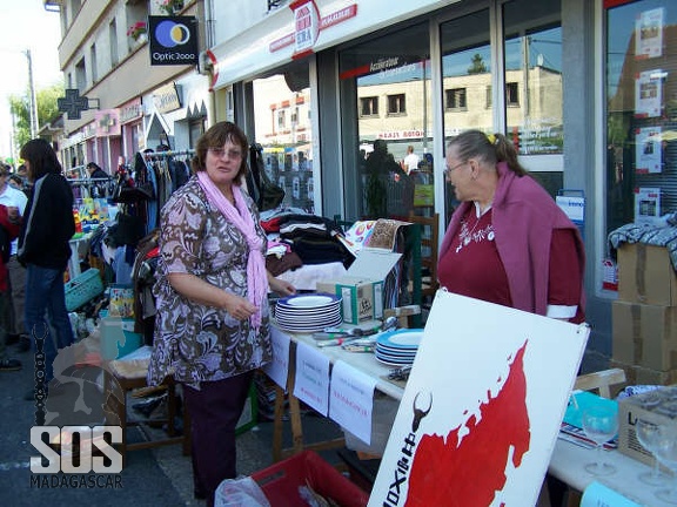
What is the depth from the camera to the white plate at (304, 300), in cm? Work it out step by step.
Edge pixels: (278, 303), (337, 299)
Actual size across the view ≈ 29.4 cm
Size in the image = √((337 − 278)² + (303 − 299)²) = 59 px
Focal length ≈ 680 px
Depth = focal length × actual size ÷ size in the image = 680 × 29.4 ÷ 59 = 338.8 cm
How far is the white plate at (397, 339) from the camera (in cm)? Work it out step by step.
Edge pixels: (377, 338), (421, 338)
Actual size across the view ≈ 17.6 cm
Size in the image = 421 − 377 = 44 px
Depth = focal length × actual size ÷ size in the image = 680 × 17.6 ÷ 44 = 272.0 cm
